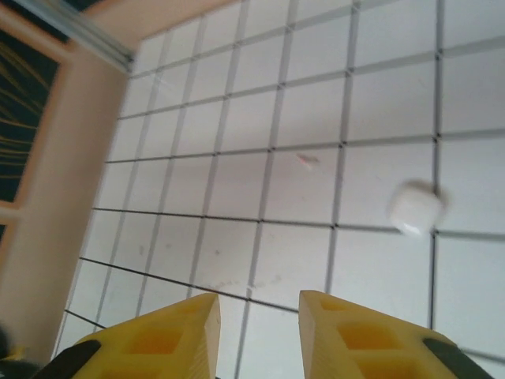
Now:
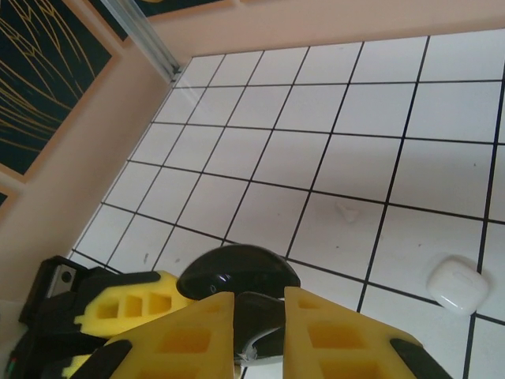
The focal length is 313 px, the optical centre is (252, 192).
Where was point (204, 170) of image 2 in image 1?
[172, 154]
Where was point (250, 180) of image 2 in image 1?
[215, 153]
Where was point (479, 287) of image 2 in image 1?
[434, 207]
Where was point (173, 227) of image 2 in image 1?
[157, 216]
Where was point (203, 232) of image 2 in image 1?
[183, 214]
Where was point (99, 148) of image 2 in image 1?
[77, 157]
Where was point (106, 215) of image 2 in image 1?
[99, 219]
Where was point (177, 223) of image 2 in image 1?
[159, 211]
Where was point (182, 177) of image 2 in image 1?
[154, 165]
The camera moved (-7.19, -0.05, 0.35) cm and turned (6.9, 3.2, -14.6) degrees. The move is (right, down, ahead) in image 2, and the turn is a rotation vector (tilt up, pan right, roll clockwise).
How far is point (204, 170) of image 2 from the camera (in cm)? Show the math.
In image 1: (172, 154)
Lens distortion: small
Corrected for the turn = (172, 154) rotated by (-6.9, -3.2, 14.6) degrees = (162, 170)
Shift in x = 162 − 204 = -42 px
Pixels from centre = 162 − 252 = -90 px
Depth = (focal length × move right − pixels from centre × move ahead) ÷ shift = (313 × (-7.19) − (-90) × 0.35) ÷ (-42) = (-2250.47 − (-31.5)) ÷ (-42) = -2218.97 ÷ (-42) = 52.8 cm
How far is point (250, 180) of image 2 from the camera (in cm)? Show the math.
In image 1: (215, 153)
Lens distortion: small
Corrected for the turn = (215, 153) rotated by (-6.9, -3.2, 14.6) degrees = (204, 180)
Shift in x = 204 − 250 = -46 px
Pixels from centre = 204 − 252 = -48 px
Depth = (focal length × move right − pixels from centre × move ahead) ÷ shift = (313 × (-7.19) − (-48) × 0.35) ÷ (-46) = (-2250.47 − (-16.8)) ÷ (-46) = -2233.67 ÷ (-46) = 48.6 cm
